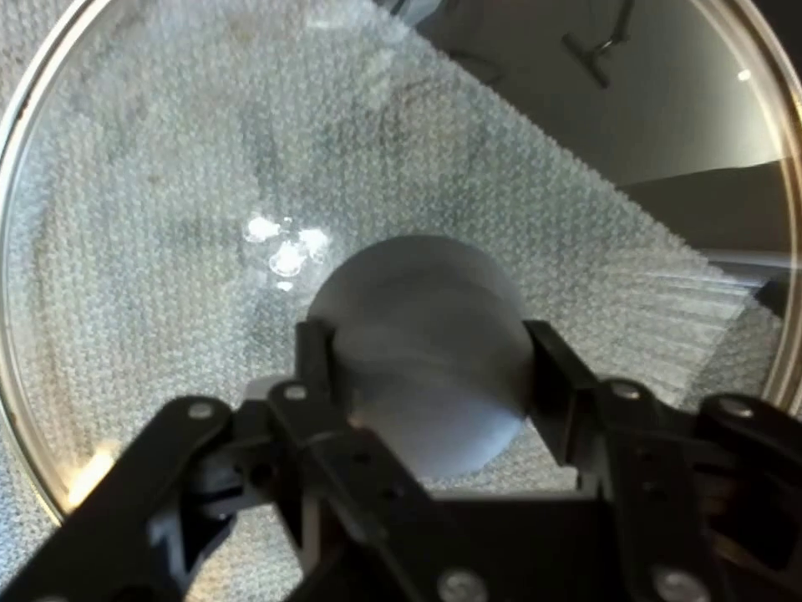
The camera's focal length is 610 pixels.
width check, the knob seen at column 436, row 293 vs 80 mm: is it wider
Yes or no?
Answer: no
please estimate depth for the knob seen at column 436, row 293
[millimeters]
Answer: 151 mm
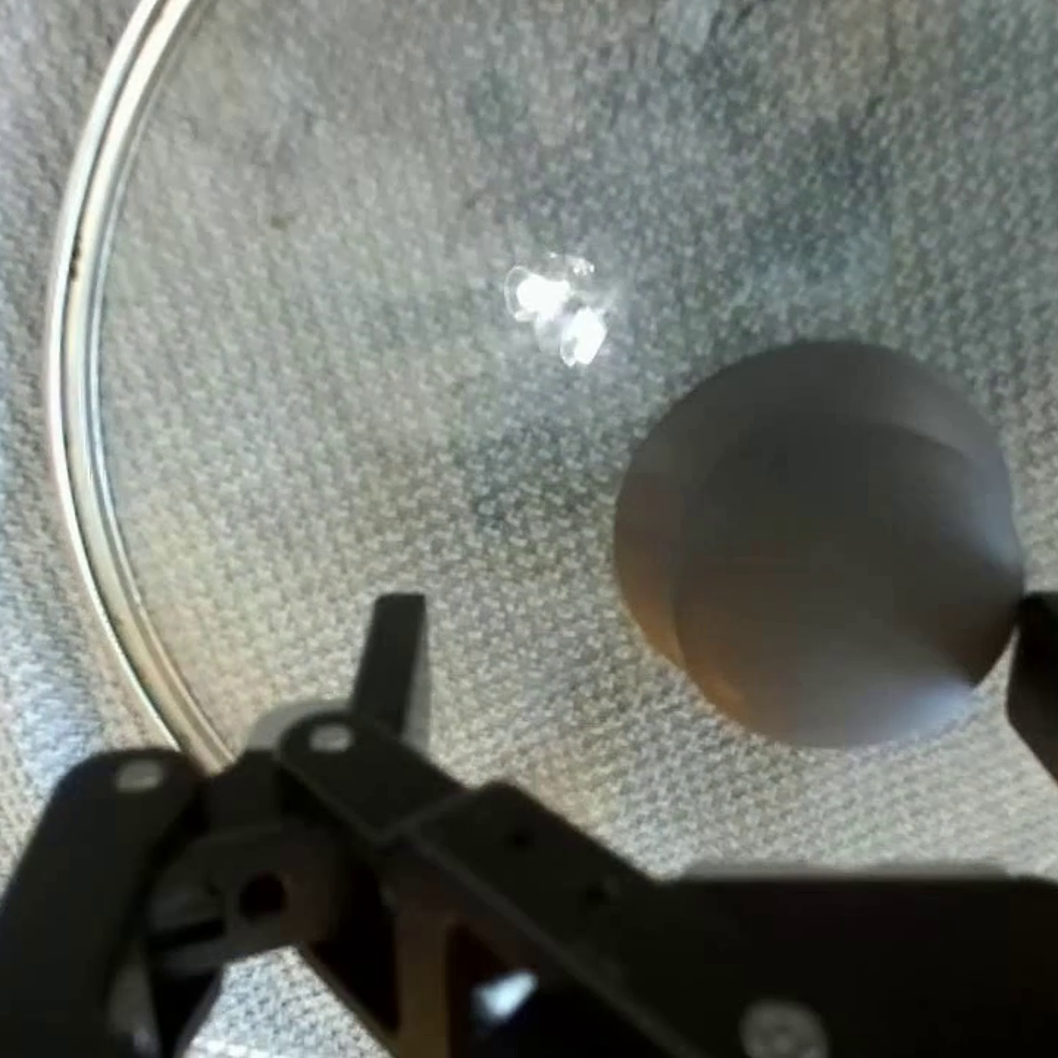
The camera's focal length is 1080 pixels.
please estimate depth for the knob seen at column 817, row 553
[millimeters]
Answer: 149 mm
